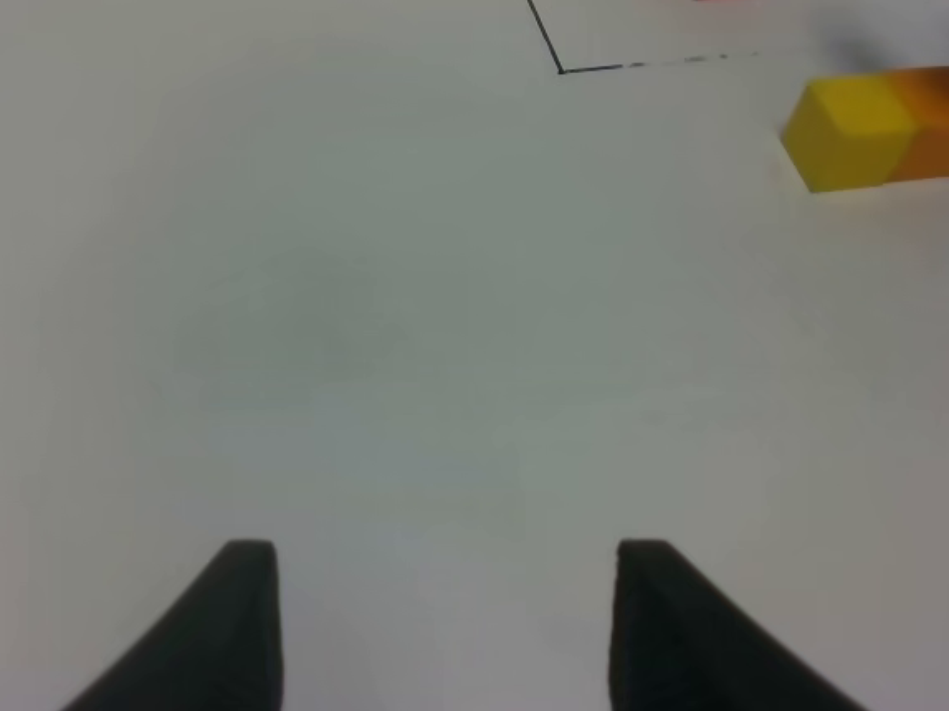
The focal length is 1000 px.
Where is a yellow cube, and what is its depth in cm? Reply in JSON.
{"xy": [847, 134], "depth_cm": 47.5}
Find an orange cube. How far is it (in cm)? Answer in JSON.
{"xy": [921, 88], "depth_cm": 49.2}
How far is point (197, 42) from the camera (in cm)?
53.5
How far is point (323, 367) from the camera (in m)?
0.41
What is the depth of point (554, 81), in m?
0.54
